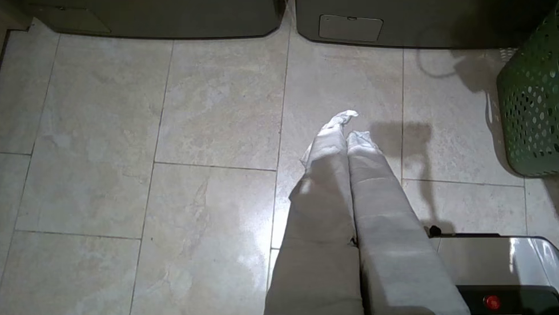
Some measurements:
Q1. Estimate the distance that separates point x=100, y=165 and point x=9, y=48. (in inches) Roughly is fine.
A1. Straight line: 19 inches.

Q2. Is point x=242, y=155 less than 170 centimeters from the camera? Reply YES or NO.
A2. YES.

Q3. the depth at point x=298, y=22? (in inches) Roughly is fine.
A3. Maybe 41 inches.

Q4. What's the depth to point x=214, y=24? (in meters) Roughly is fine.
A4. About 1.05 meters from the camera.

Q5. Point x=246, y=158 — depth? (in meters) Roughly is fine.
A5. Depth: 1.05 meters.

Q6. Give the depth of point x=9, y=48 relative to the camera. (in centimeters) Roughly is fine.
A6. 118 centimeters, roughly.

